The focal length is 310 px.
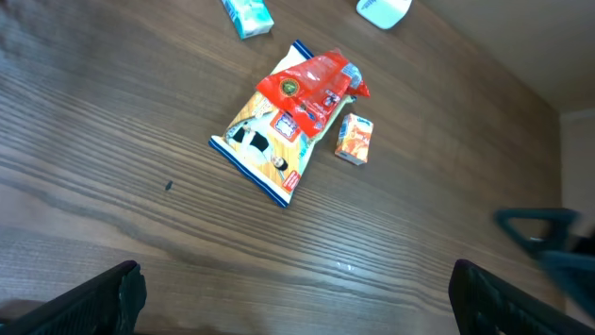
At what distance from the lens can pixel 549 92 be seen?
87.9 centimetres

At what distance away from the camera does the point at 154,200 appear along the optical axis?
14.60 inches

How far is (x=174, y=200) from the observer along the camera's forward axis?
0.38 metres

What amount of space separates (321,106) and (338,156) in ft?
0.37

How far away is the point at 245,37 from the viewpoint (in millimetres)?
457

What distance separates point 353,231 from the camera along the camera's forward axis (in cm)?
50.2

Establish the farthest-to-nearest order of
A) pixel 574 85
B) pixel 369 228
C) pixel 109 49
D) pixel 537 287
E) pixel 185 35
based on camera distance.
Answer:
pixel 574 85 → pixel 537 287 → pixel 369 228 → pixel 185 35 → pixel 109 49

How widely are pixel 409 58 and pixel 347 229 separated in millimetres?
387

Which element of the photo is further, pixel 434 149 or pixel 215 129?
pixel 434 149

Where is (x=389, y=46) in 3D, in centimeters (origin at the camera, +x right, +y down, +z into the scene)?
(18.6, -24.2, 61.3)

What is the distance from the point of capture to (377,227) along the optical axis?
52.8cm

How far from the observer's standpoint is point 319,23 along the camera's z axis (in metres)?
0.54

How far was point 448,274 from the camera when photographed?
594 mm

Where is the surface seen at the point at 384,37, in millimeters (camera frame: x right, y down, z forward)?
(174, -260, 610)

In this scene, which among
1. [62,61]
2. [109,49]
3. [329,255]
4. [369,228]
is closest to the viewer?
[62,61]

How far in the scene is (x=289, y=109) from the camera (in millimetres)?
424

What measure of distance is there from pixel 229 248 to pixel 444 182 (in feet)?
1.51

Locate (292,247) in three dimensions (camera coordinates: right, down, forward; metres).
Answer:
(-0.007, 0.117, 0.448)

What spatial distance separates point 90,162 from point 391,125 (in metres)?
0.48

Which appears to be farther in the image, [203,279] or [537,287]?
[537,287]

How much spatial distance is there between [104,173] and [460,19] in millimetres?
802

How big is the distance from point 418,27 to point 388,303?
1.859 feet

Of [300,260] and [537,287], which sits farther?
[537,287]
